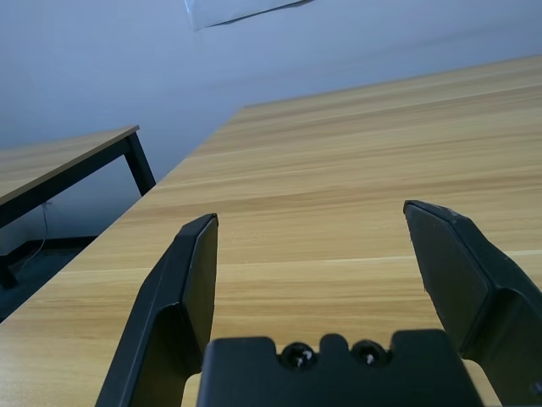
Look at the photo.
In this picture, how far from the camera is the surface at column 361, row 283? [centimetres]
25.7 cm

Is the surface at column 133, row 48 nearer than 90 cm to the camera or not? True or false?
false

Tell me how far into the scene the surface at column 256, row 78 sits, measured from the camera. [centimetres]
116.6 cm

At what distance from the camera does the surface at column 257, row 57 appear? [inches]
44.2 in

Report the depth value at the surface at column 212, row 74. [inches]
47.9 in

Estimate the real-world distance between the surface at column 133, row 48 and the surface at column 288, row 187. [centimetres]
113.4 cm

